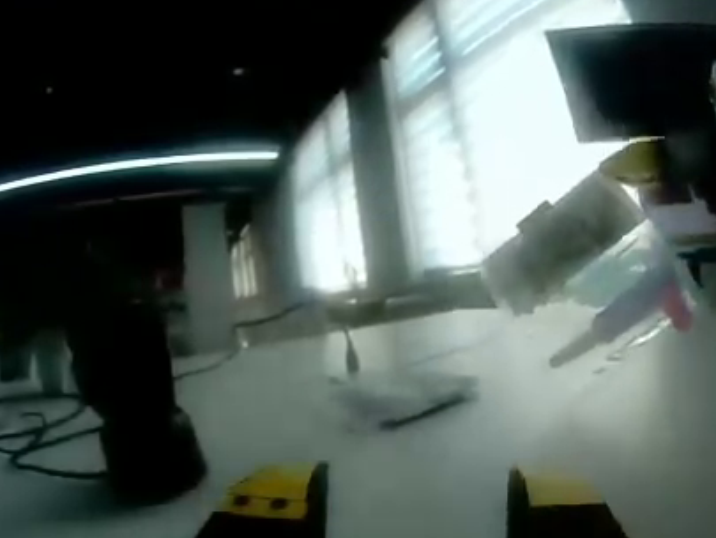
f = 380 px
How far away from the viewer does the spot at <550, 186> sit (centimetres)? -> 160.7
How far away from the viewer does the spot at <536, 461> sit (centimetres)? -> 22.9
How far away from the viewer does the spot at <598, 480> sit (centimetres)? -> 17.5
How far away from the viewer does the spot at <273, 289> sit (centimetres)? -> 518.7
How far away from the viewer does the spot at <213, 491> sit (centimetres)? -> 26.2
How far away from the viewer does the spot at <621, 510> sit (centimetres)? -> 13.7
